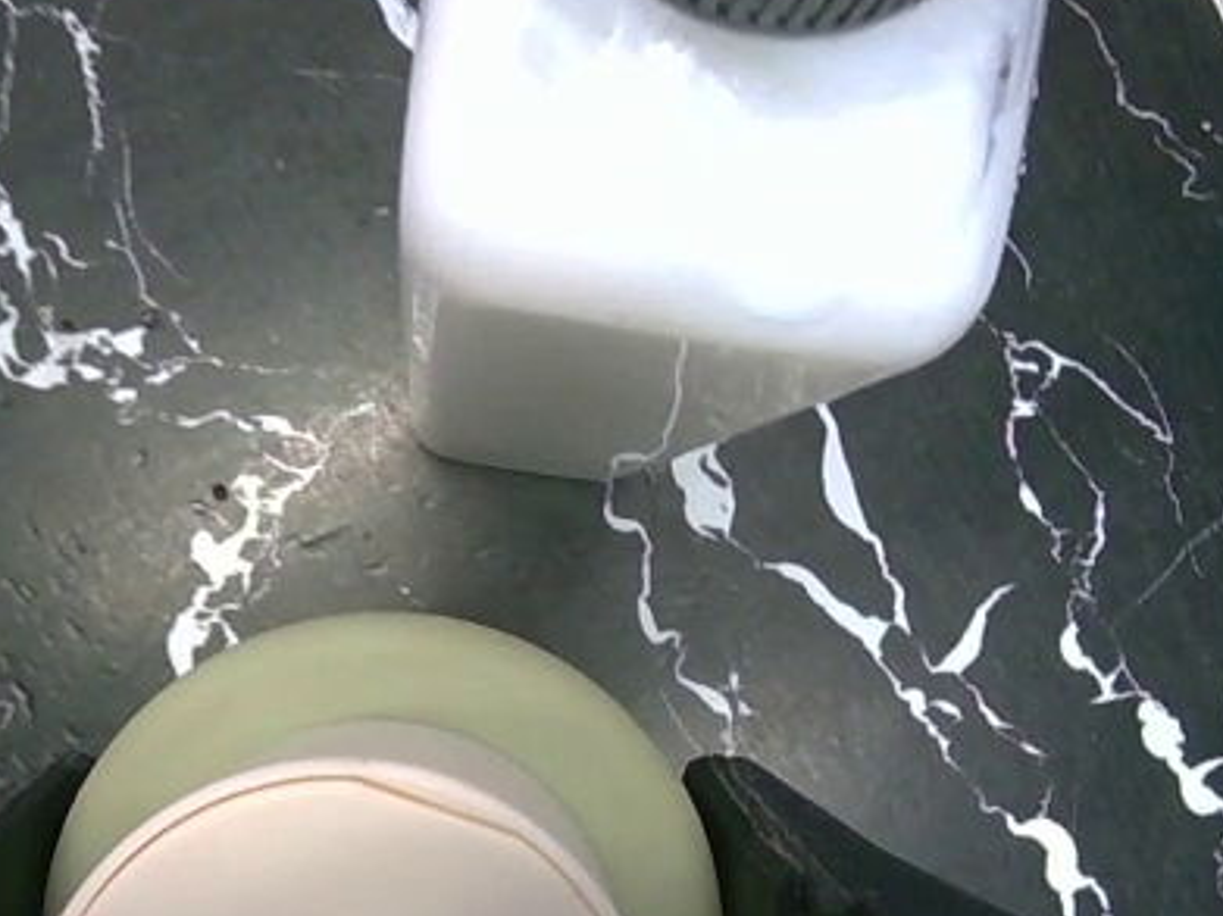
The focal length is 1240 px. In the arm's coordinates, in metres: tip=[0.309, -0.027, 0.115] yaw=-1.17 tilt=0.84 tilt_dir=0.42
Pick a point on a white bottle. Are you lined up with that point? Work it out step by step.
White bottle: pixel (714, 161)
Spot straight below the gripper: (398, 778)
Gap right in the picture ≈ 0.025 m
Gap up in the picture ≈ 0.054 m
Picture right, in the arm's axes = (cos(yaw), sin(yaw)) = (cos(-1.17), sin(-1.17)) = (0.390, -0.921)
Picture up, in the arm's axes = (-sin(yaw), cos(yaw)) = (0.921, 0.390)
Move = gap right * picture right + gap up * picture up = 0.025 * (0.390, -0.921) + 0.054 * (0.921, 0.390) = (0.059, -0.002) m
Goal = tip + move = (0.309, -0.027) + (0.059, -0.002) = (0.368, -0.029) m
Length of the move = sqrt(0.059^2 + (-0.002)^2) = 0.059 m
Lined up (within 0.02 m)? 0.059 >= 0.02, so no
